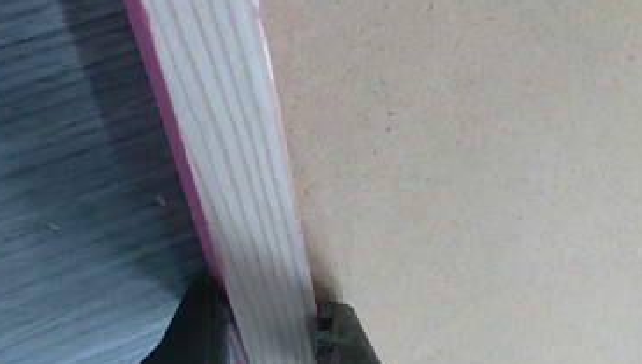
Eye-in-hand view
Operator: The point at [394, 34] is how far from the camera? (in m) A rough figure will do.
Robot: 0.13
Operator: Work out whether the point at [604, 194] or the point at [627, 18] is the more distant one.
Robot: point at [604, 194]
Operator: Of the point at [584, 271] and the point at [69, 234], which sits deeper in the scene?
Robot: point at [584, 271]
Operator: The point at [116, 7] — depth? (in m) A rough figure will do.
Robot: 0.11
